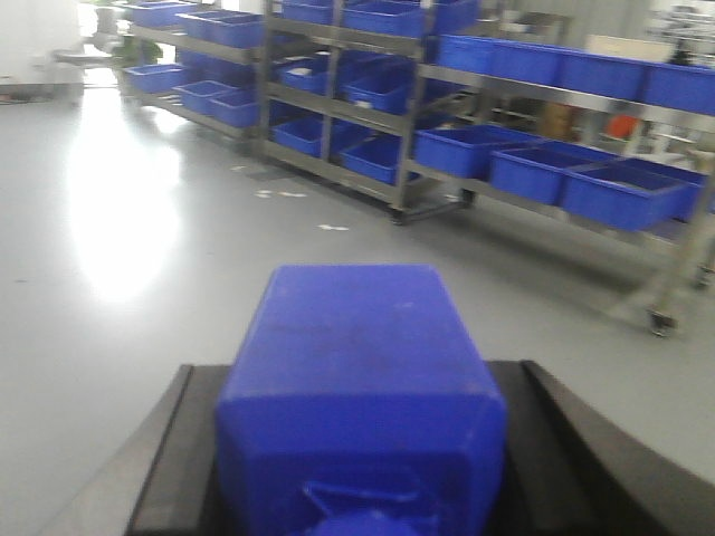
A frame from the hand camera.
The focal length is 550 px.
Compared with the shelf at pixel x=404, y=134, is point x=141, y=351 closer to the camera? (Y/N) Y
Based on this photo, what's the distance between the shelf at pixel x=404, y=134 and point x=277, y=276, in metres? About 2.862 metres
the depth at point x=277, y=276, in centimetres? About 12.1 centimetres
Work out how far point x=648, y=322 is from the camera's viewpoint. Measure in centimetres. About 226.0 centimetres
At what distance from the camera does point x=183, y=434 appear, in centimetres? About 9.1 centimetres
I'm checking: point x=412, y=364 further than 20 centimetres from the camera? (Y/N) N
